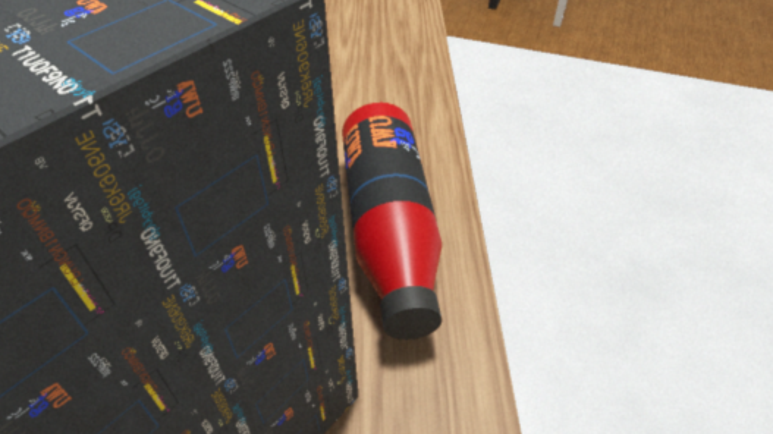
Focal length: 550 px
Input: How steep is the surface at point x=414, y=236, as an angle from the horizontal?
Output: Approximately 27 degrees.
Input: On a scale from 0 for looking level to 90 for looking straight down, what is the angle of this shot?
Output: Approximately 48 degrees.
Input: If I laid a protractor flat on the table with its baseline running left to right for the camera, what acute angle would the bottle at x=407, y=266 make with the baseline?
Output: Approximately 83 degrees.
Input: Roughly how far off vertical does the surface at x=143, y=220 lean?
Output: Approximately 0 degrees.
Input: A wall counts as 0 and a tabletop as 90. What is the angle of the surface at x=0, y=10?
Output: Approximately 90 degrees.
